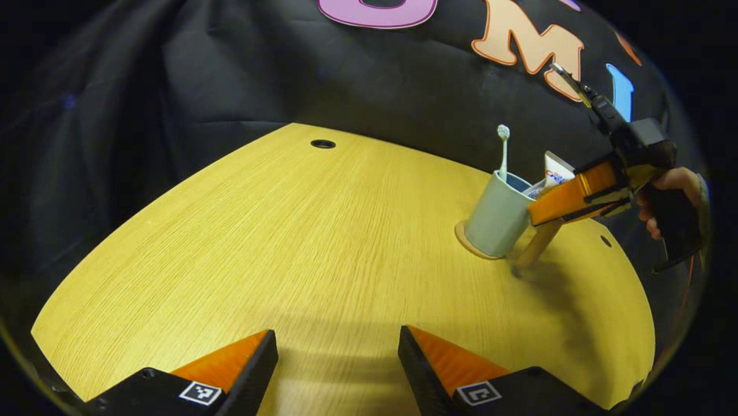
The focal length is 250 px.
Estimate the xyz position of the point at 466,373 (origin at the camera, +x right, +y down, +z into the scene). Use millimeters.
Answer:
(46, 79, 79)

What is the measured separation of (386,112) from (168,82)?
544 mm

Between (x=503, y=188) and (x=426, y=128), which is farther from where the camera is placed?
(x=426, y=128)

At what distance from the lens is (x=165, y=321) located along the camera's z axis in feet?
0.384

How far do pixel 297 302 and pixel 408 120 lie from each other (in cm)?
47.1

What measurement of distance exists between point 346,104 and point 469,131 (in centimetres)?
27.5

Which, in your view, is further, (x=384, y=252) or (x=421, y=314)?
(x=384, y=252)

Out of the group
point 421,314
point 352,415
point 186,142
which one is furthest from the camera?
point 186,142

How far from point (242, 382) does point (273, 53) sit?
57.5cm

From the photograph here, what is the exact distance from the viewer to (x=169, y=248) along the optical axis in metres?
0.174

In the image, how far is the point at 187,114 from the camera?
460 millimetres

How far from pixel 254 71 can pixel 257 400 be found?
1.949ft

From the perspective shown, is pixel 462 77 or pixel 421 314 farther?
pixel 462 77

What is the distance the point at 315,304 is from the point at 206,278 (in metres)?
0.094

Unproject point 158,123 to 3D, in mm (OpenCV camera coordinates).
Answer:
(-506, -262, 415)

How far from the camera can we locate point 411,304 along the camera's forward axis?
0.196m

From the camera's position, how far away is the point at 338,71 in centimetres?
43.6

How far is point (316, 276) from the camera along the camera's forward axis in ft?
0.649

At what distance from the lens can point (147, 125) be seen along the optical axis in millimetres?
372

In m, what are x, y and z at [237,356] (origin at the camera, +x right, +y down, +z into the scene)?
(-0.061, 0.079, 0.085)

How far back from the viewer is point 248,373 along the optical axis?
0.074 metres

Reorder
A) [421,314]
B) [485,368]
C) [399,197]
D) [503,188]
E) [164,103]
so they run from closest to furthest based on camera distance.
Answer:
[485,368], [421,314], [503,188], [399,197], [164,103]

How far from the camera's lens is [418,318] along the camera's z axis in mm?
184
